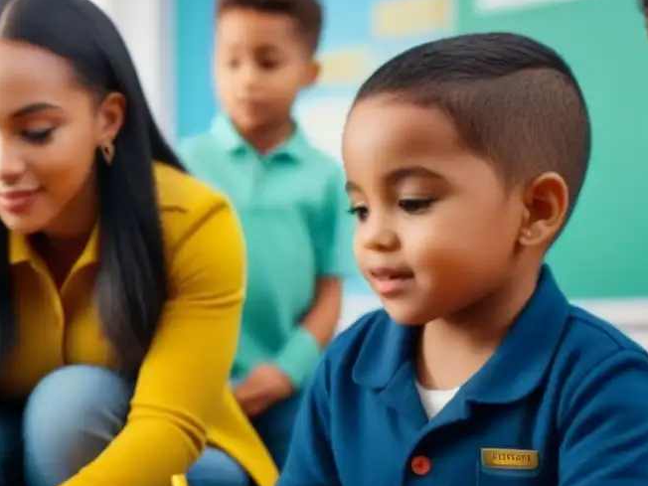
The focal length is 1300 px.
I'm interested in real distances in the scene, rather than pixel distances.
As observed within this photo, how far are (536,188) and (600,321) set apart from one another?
11 cm

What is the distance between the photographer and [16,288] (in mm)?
1396

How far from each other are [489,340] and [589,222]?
1.57 metres

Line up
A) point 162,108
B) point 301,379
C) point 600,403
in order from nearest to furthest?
point 600,403
point 301,379
point 162,108

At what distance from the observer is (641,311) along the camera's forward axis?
2398 mm

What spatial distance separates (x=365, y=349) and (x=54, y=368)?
48cm

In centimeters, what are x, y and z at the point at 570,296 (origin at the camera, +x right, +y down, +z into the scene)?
(48, 10, 252)

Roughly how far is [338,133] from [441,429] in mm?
1897

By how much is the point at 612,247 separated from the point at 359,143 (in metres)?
1.61

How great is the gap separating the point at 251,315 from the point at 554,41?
33.8 inches

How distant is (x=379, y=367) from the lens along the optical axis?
3.32 feet

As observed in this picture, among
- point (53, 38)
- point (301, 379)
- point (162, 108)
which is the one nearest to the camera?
point (53, 38)

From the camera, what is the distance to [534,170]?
980 mm

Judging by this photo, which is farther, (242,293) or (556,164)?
(242,293)

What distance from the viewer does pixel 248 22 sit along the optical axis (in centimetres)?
231

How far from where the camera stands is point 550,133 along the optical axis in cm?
99

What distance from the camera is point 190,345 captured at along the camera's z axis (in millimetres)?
1341

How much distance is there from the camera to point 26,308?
1.39 m

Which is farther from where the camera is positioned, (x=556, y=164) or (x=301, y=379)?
(x=301, y=379)

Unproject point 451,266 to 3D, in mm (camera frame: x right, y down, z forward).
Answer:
(91, 17, 933)

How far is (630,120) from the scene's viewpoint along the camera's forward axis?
8.09 feet

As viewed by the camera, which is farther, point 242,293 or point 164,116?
point 164,116

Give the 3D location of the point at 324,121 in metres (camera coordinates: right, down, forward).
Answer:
(0.00, -0.26, 2.83)
